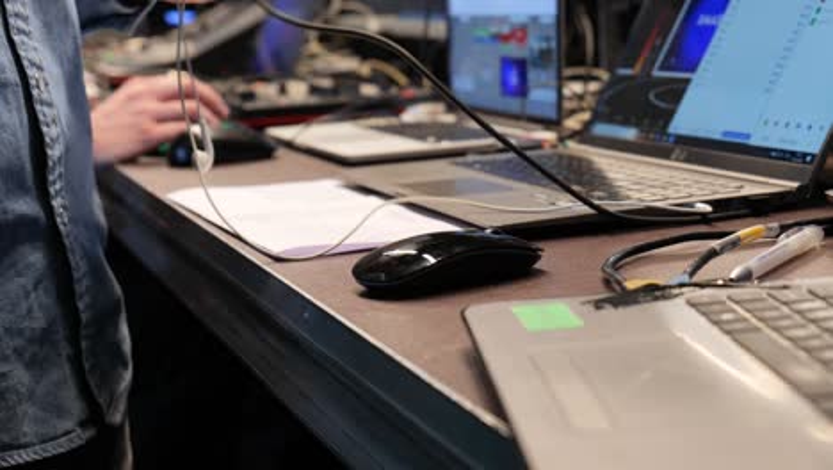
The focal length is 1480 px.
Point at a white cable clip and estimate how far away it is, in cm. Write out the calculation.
Position in the image: (203, 146)
Edge pixels: (200, 121), (205, 173)
Size in pixels = √((205 − 200)² + (173 − 121)²) = 52 px
Real size ≈ 4.3 cm
Distance from the camera = focal length × real size / size in pixels = 1480 × 4.3 / 52 = 122.4 cm
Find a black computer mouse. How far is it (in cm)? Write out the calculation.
Position in the image: (445, 262)
Edge pixels: (353, 273), (541, 250)
Size in pixels = √((541 − 353)² + (273 − 250)²) = 189 px
Real size ≈ 12.5 cm
Distance from the camera = focal length × real size / size in pixels = 1480 × 12.5 / 189 = 97.9 cm
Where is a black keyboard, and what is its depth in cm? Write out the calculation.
Position in the image: (606, 178)
Edge pixels: (456, 161), (741, 189)
Size in pixels = √((741 − 456)² + (189 − 161)²) = 286 px
Real size ≈ 24.4 cm
Distance from the camera = focal length × real size / size in pixels = 1480 × 24.4 / 286 = 126.3 cm
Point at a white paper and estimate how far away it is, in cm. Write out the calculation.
Position in the image: (307, 216)
Edge pixels: (171, 198), (456, 226)
Size in pixels = √((456 − 171)² + (226 − 198)²) = 286 px
Real size ≈ 23.1 cm
Distance from the camera = focal length × real size / size in pixels = 1480 × 23.1 / 286 = 119.5 cm
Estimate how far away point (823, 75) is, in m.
1.197
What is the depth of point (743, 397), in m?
0.769
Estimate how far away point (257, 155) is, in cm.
155.1
